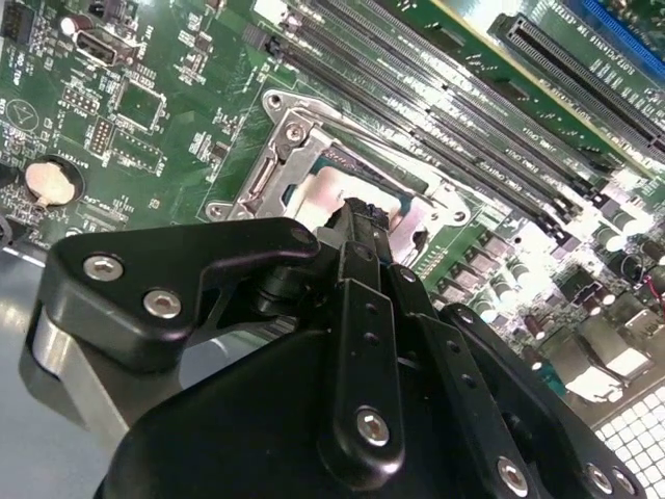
What's the camera depth reading for the point at (161, 201) in mm? It's 183 millimeters away.
What's the camera depth reading for the point at (328, 292) in mm? It's 106 millimeters away.
What's the camera depth reading for the point at (494, 413) in mm? It's 77 millimeters away.
